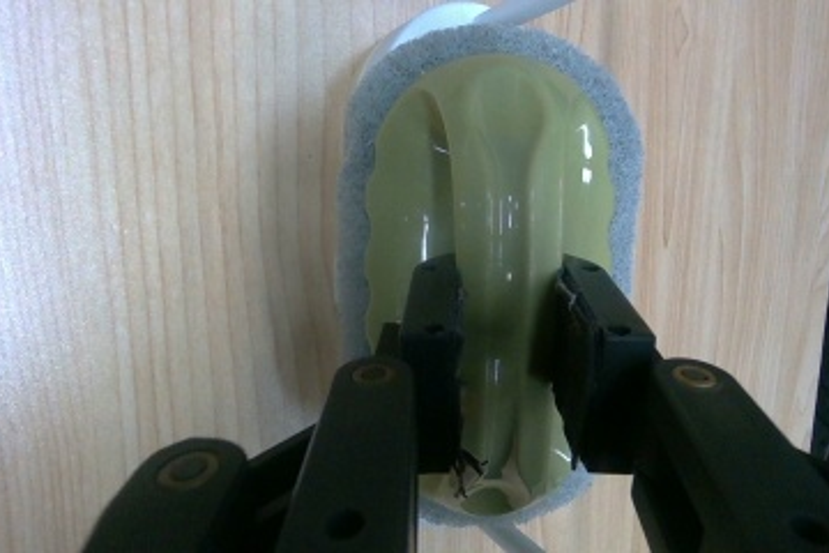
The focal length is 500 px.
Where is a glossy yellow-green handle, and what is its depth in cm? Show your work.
Location: (491, 190)
Edges: (490, 56), (490, 512)
Span in pixels = 512 - 56 = 456 px
Actual span ≈ 9.2 cm
Depth = focal length · actual span / span in pixels = 500 · 9.2 / 456 = 10.1 cm
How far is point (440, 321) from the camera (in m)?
0.080
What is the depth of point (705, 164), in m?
0.260
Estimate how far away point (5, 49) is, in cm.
11.4
